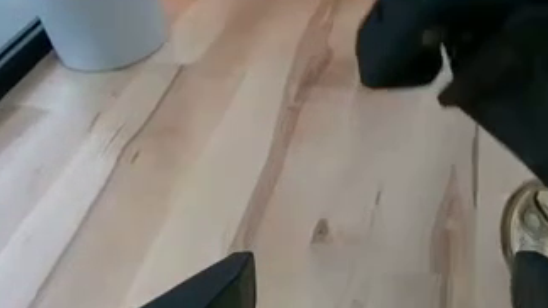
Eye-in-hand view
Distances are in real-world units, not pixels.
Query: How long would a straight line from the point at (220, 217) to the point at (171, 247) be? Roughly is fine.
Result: approx. 3 cm
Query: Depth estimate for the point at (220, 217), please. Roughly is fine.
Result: approx. 32 cm
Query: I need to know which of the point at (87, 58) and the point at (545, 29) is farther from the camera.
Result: the point at (87, 58)
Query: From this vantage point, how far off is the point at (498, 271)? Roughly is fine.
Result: approx. 27 cm
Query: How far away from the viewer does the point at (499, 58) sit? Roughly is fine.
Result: approx. 18 cm
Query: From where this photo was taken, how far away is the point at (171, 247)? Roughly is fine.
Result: approx. 31 cm
